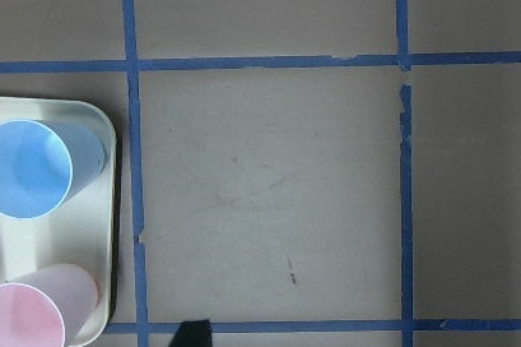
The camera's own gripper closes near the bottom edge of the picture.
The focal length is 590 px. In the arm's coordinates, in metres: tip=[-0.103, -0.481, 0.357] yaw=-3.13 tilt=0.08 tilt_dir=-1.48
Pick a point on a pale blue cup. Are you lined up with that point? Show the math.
Pale blue cup: at (32, 166)
Going straight down, the gripper lands at: (364, 170)
Error right in the picture ≈ -0.282 m
Error up in the picture ≈ 0.012 m
Picture right, in the arm's axes = (cos(yaw), sin(yaw)) = (cos(-3.13), sin(-3.13)) = (-1.000, -0.012)
Picture up, in the arm's axes = (-sin(yaw), cos(yaw)) = (0.012, -1.000)
Move = error right · picture right + error up · picture up = -0.282 · (-1.000, -0.012) + 0.012 · (0.012, -1.000) = (0.282, -0.009) m
Goal = tip + move = (-0.103, -0.481) + (0.282, -0.009) = (0.179, -0.490) m
Length of the move = √(0.282² + (-0.009)²) = 0.282 m
Lined up (within 0.02 m)? 0.282 ≥ 0.02, so no
